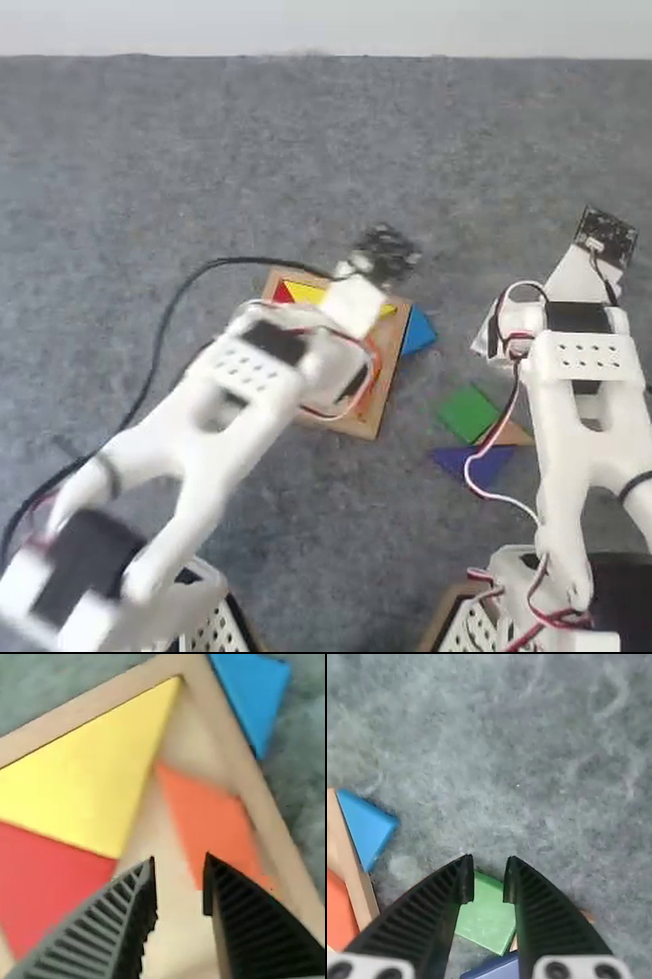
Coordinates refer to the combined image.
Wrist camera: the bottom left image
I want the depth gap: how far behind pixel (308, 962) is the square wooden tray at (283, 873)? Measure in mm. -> 58
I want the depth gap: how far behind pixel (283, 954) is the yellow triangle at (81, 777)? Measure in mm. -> 65
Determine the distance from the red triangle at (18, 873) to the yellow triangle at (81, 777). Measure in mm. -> 43
